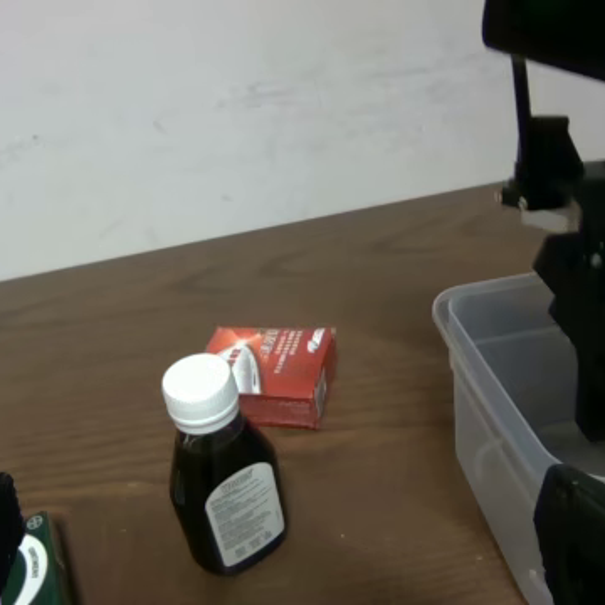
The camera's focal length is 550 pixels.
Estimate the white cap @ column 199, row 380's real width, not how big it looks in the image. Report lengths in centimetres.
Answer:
3 cm
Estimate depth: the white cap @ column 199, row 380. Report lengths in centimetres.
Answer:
22 cm
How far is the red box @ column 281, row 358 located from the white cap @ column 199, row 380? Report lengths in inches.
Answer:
5 in
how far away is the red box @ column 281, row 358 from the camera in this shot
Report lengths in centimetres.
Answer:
35 cm
